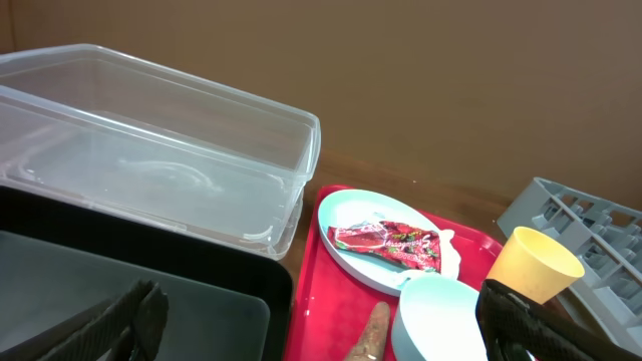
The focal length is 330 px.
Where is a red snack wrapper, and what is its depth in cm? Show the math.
Location: (386, 240)
Opposite edges: (330, 227), (441, 254)
Apparent size = √((441 - 330)² + (254 - 227)²) = 114 px
Actual size ≈ 13.2 cm
Distance from the camera = focal length · actual size / apparent size = 330 · 13.2 / 114 = 38.2 cm
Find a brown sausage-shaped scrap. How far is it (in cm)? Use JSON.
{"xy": [366, 345], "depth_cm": 25.7}
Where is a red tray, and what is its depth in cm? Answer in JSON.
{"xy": [335, 301], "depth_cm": 31.4}
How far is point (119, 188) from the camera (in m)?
0.322
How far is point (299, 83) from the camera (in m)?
0.572
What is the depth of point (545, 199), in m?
0.499
